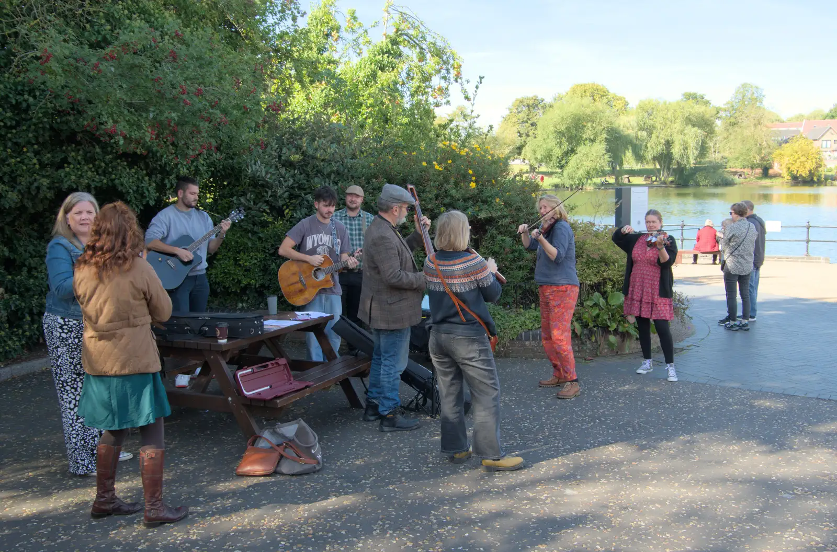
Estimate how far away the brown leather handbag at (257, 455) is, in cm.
426.2
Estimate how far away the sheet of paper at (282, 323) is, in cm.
519.1
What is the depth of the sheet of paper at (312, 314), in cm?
566.8
